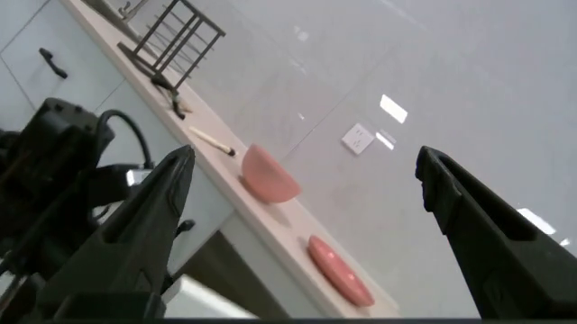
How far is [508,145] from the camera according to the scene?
0.918 meters

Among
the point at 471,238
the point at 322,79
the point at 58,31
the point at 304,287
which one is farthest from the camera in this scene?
the point at 322,79

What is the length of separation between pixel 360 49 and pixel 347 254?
75.8 centimetres

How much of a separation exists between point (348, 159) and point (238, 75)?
600 millimetres

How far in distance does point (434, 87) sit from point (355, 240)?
23.49 inches

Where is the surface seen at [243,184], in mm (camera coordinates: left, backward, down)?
(79, -573, 43)

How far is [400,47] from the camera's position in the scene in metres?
1.075

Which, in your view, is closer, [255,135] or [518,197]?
[518,197]

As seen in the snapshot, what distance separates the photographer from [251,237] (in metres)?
0.473

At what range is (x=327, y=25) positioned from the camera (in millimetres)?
1182

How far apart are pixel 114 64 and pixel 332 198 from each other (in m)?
0.756

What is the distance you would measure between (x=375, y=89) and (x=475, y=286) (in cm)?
106.9

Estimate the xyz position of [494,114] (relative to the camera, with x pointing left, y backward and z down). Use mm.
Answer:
(-685, -945, -155)

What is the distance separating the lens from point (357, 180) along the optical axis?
3.374 feet

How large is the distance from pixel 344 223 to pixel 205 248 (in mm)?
618

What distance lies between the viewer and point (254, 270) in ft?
1.528

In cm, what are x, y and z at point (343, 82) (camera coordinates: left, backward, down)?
(-22.5, -111.3, -30.4)

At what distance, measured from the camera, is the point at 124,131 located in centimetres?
60.2

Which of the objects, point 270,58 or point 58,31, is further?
point 270,58

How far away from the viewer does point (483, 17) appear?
1.012 metres

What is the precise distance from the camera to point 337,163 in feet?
3.476

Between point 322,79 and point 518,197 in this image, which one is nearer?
point 518,197

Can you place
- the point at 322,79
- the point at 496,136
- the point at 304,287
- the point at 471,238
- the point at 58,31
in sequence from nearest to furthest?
the point at 471,238
the point at 304,287
the point at 58,31
the point at 496,136
the point at 322,79
